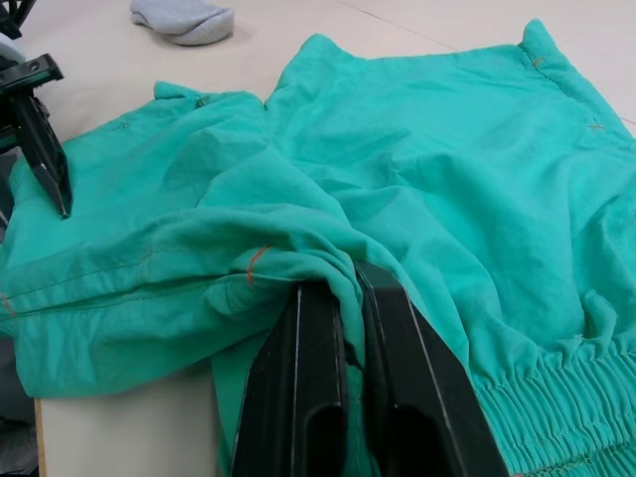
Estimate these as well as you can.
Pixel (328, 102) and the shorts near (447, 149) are 12cm apart.
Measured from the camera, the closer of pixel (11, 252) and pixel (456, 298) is pixel (456, 298).
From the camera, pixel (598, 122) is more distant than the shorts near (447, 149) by 6cm.
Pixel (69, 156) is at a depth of 24cm.
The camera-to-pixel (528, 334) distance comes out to 13cm.
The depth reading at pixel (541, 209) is 17cm.
